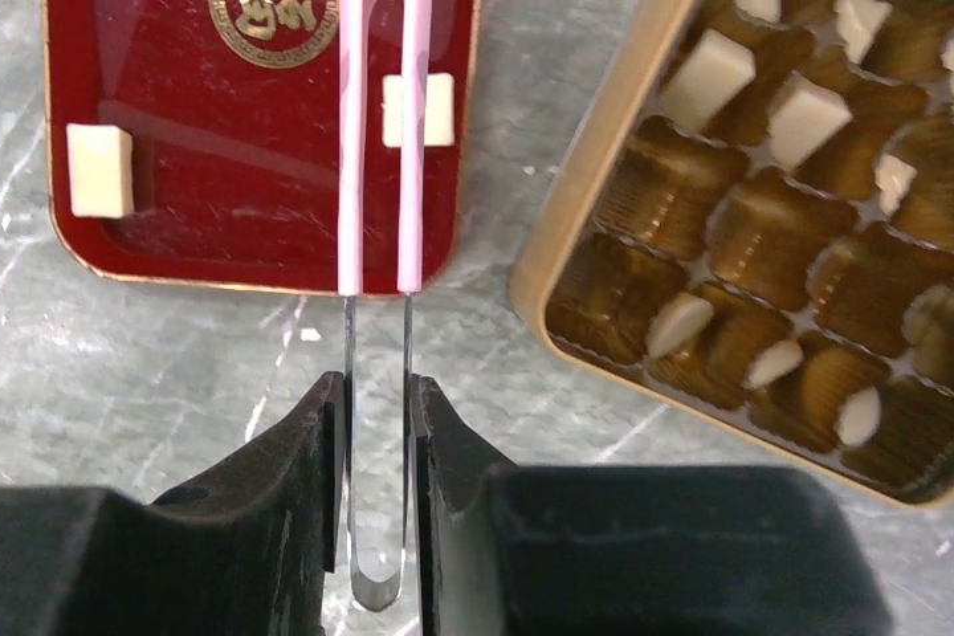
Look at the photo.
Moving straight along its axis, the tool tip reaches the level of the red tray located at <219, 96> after 5.7 in.
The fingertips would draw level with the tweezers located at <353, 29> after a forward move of 2.0 in.
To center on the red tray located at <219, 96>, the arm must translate left.
